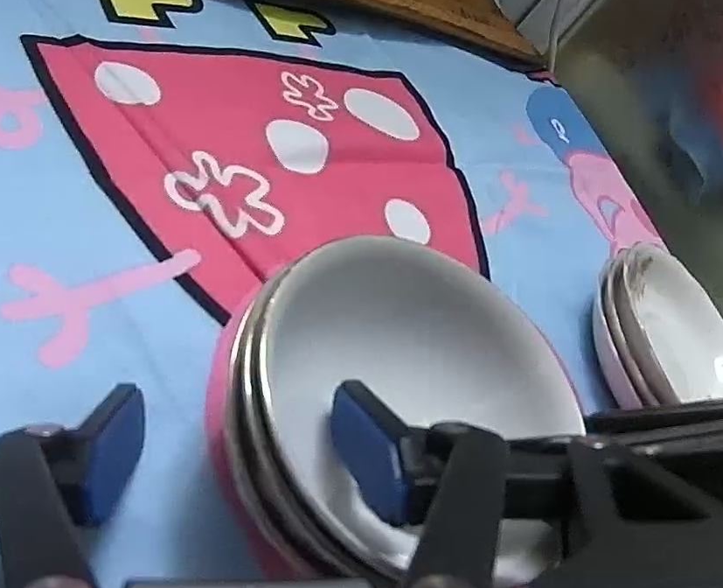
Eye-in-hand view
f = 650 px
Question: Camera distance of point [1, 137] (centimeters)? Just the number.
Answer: 17.9

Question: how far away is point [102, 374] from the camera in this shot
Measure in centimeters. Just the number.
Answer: 15.9

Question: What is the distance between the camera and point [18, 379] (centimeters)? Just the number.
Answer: 14.4

